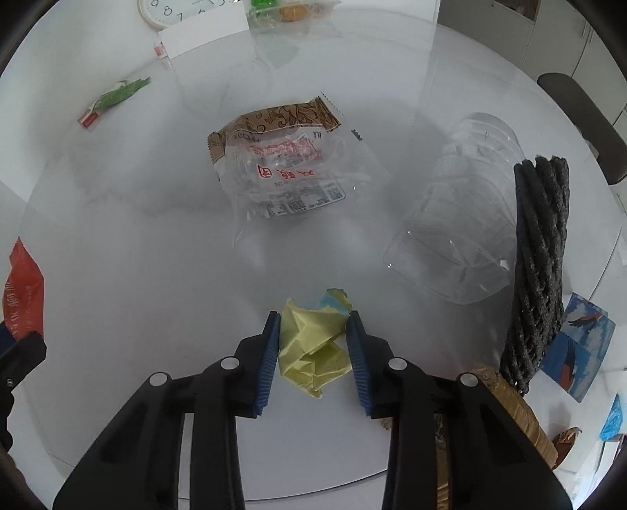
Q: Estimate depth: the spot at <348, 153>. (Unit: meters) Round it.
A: 0.16 m
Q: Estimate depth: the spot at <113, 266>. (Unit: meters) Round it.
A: 0.15 m
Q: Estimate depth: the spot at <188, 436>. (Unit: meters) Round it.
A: 0.11 m
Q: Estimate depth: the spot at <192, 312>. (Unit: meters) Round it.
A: 0.14 m
